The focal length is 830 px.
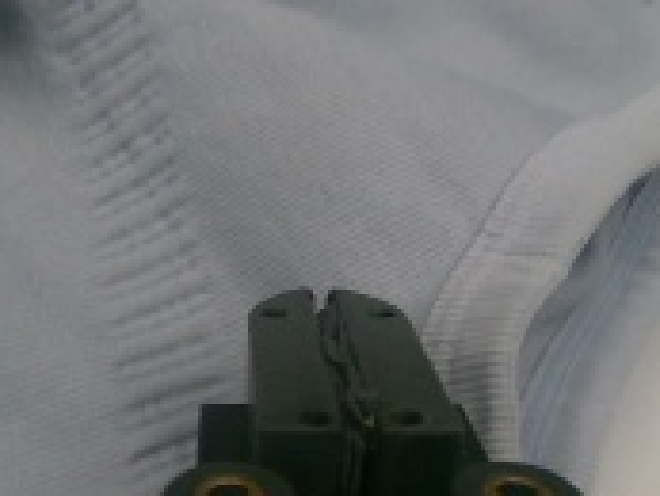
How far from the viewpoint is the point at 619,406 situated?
0.513 feet

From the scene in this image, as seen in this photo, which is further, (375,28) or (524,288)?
(375,28)

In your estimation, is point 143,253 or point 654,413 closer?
point 143,253

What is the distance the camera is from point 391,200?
114mm

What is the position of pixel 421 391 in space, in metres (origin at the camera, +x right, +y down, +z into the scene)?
(0.009, 0.014, 0.080)

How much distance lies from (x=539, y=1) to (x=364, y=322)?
0.331 feet

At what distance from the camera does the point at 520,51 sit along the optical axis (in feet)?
0.523

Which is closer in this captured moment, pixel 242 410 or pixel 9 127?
pixel 242 410

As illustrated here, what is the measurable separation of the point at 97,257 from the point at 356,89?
48 millimetres

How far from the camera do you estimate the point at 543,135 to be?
138mm

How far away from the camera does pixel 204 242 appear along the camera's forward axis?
0.360ft

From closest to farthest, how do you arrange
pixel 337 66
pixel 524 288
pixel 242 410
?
pixel 242 410, pixel 524 288, pixel 337 66

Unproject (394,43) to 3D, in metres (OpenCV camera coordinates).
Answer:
(0.011, -0.035, 0.149)

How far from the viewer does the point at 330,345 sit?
9.1 cm

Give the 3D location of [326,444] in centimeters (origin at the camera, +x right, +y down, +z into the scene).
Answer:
(0.0, 1.8, 7.3)

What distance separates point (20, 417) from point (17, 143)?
0.135ft

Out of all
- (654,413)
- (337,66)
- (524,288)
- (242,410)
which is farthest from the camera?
(654,413)

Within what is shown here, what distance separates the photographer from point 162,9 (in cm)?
12.9

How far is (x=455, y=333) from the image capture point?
0.100 metres

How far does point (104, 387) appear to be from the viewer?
9.6 centimetres

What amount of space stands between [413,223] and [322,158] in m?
0.016

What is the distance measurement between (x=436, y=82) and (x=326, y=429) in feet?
0.269
